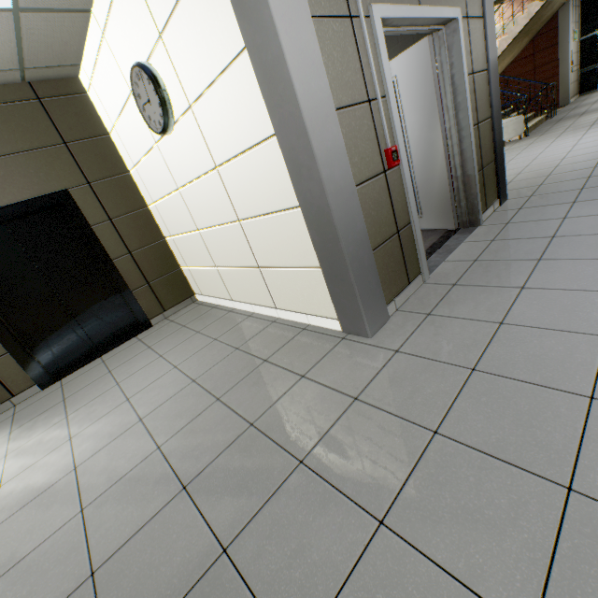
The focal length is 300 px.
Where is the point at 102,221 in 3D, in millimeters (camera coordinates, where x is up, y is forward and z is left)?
(1056, 4098, 2695)

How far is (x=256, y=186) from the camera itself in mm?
2449

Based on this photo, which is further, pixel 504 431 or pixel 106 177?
pixel 106 177

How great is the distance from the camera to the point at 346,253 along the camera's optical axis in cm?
210

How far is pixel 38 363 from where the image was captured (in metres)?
3.76

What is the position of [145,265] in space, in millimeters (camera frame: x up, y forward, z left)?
(498, 4488, 2307)

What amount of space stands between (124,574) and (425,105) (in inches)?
181

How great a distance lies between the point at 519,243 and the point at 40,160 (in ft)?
18.0

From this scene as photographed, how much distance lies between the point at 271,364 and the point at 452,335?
1410 mm

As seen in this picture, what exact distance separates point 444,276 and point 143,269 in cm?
406

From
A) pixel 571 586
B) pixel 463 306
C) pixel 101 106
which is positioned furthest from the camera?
pixel 101 106

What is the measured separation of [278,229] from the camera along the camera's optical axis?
253 cm

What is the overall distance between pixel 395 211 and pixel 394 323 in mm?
937

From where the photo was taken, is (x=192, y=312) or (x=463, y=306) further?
(x=192, y=312)

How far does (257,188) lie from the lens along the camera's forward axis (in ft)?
8.05

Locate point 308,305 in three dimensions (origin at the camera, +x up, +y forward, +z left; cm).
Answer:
(-6, 280, -9)

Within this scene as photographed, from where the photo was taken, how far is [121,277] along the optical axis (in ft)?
14.0

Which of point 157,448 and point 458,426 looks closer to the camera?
point 458,426

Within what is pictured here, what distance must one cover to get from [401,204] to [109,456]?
9.89ft

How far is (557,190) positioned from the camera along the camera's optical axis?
3855 mm

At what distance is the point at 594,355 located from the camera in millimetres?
1563

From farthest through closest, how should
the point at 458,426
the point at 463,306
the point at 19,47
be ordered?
the point at 19,47
the point at 463,306
the point at 458,426

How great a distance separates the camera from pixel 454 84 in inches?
124
